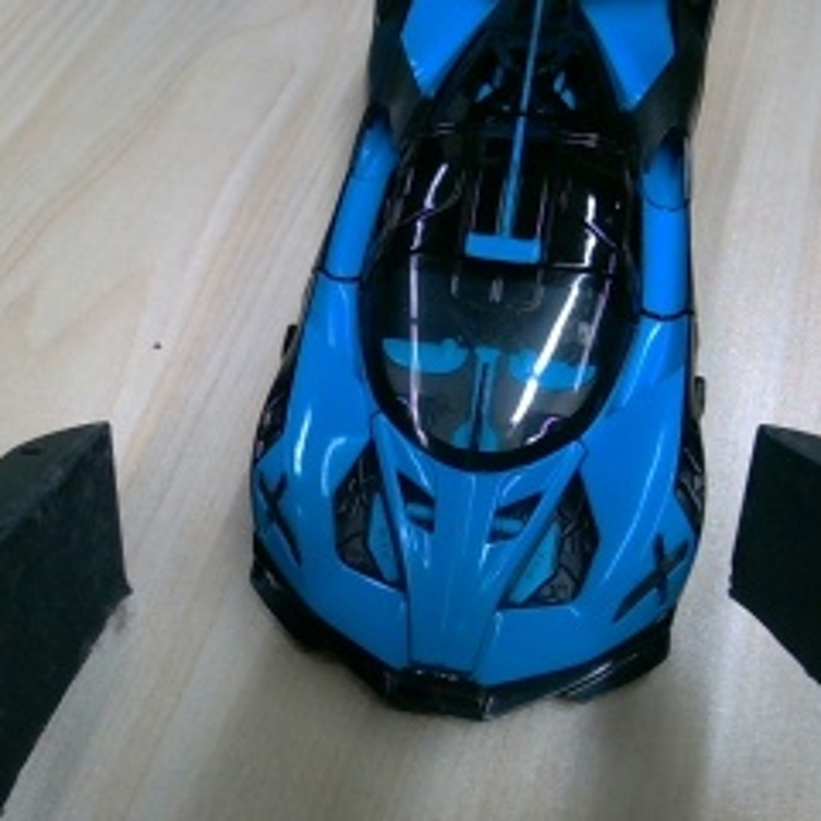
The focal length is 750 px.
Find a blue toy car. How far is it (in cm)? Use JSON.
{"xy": [480, 453], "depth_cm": 11.2}
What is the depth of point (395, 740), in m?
0.12
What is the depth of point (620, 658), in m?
0.11
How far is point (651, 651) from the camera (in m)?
0.11
